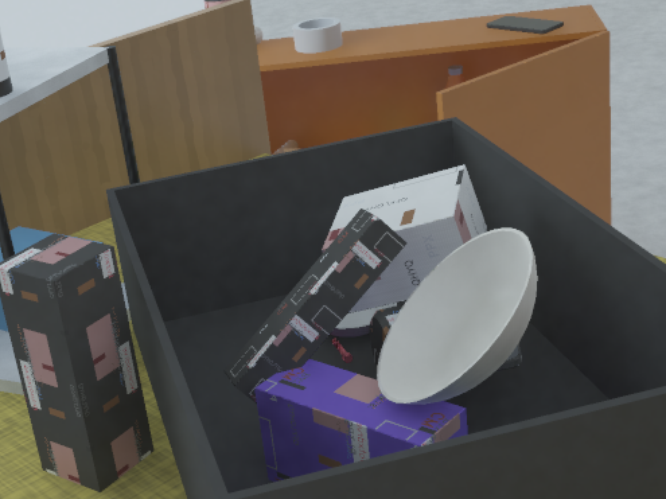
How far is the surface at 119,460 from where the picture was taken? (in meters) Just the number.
1.053
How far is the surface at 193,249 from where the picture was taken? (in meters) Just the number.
1.303
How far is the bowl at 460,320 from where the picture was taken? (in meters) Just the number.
1.003
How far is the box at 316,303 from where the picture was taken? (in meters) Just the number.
1.007
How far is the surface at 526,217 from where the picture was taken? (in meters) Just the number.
1.191
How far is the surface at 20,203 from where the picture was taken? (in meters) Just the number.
1.534
